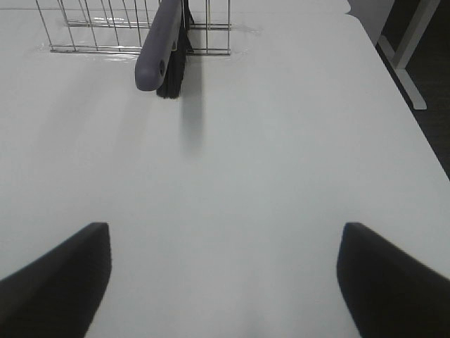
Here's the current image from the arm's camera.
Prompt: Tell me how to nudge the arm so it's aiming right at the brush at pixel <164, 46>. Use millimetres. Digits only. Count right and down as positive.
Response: [-60, -47]

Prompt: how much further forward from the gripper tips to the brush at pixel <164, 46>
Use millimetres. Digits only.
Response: 303

